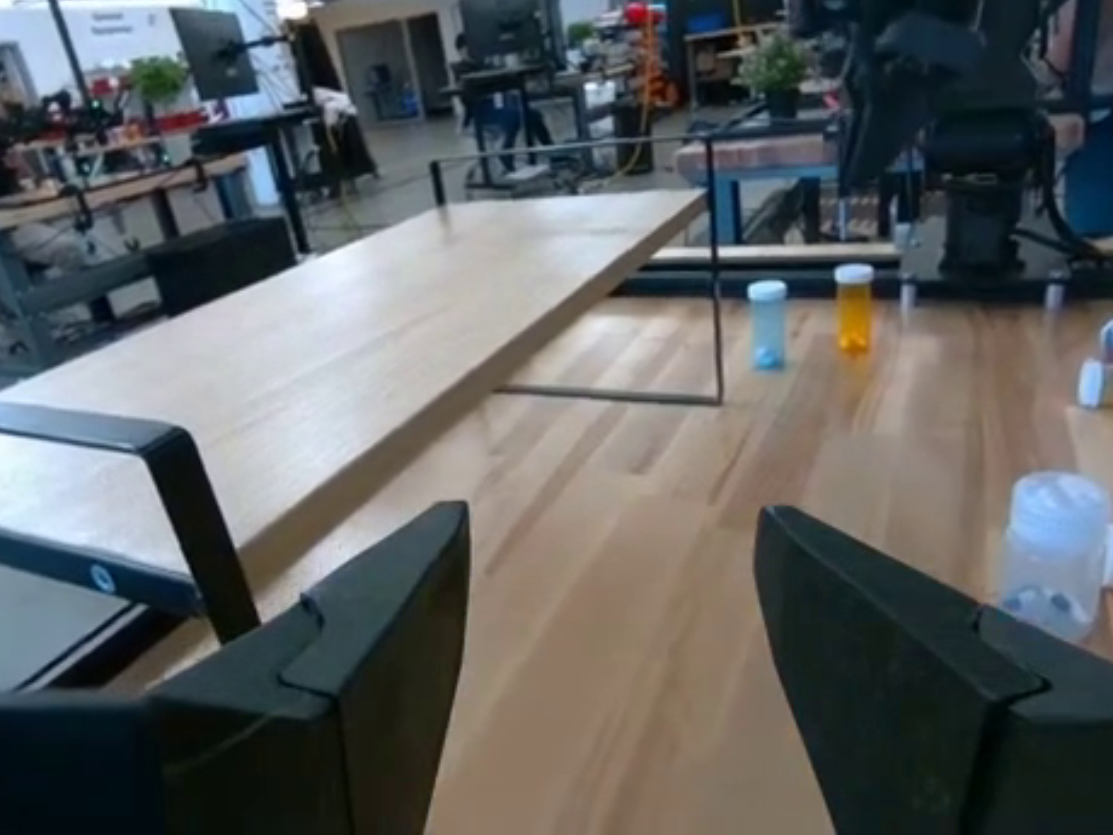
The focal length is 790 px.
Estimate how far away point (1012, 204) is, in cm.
62.5
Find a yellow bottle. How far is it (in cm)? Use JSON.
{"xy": [855, 274], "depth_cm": 58.4}
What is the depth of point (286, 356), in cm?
29.4
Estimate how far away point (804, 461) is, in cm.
45.7
